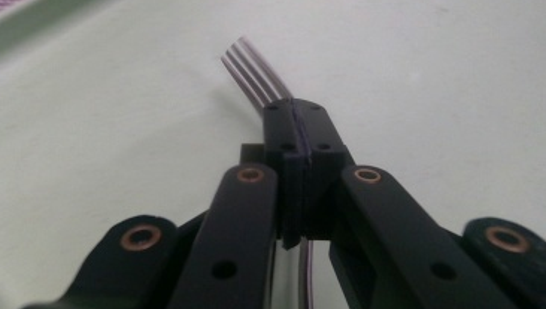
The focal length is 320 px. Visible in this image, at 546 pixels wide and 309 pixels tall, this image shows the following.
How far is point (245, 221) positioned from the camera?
6.3cm

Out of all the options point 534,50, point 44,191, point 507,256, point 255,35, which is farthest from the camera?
point 534,50

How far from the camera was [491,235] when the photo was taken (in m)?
0.06

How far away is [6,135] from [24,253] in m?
0.04

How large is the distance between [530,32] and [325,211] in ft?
0.50

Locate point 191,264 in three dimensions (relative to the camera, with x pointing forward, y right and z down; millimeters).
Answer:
(53, -14, 18)

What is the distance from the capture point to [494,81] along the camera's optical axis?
14.9cm

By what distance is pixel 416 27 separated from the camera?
5.71 inches

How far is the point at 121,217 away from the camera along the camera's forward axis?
108mm

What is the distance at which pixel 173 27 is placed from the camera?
0.400ft

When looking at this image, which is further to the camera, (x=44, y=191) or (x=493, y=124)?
(x=493, y=124)

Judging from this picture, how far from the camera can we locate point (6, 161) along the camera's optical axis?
0.338 feet

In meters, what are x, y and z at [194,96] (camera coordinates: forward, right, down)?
(0.120, -0.029, -0.022)

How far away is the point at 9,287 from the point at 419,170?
151 millimetres

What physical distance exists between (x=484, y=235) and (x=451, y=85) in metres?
0.10

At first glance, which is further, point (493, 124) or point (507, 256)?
point (493, 124)

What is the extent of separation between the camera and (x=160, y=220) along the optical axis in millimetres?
67

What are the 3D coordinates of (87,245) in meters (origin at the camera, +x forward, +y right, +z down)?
(0.104, -0.061, 0.030)

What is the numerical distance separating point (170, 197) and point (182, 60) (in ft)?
0.17

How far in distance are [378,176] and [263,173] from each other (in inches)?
1.12

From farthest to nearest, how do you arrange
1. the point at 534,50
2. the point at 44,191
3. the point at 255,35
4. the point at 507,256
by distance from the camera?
the point at 534,50, the point at 255,35, the point at 44,191, the point at 507,256

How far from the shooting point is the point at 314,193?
0.08 metres
